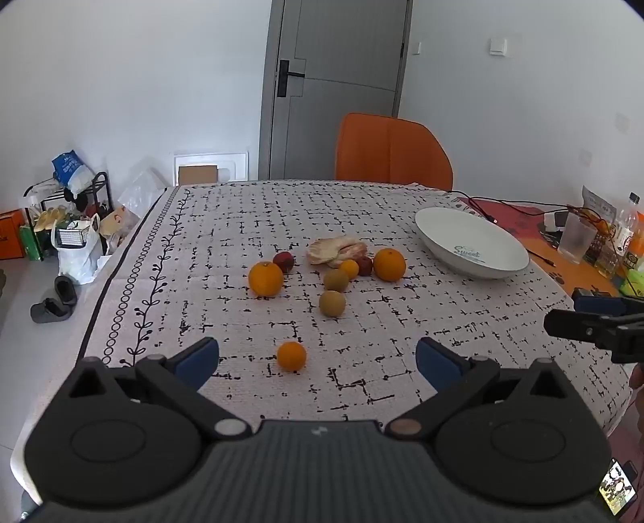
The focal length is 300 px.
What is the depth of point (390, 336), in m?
0.286
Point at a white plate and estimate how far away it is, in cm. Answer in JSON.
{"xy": [468, 242], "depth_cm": 48.1}
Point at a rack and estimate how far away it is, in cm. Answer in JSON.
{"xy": [101, 182], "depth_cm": 144.8}
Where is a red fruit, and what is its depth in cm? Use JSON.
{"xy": [285, 260], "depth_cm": 35.3}
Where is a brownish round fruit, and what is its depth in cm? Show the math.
Location: (332, 302)
Opposite edges: (332, 290), (332, 317)
Apparent size = 317 − 290 = 27 px
Actual size ≈ 2.7 cm
Depth = focal length × actual size / apparent size = 300 × 2.7 / 27 = 30.0 cm
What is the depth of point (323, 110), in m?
1.670
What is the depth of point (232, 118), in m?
1.572
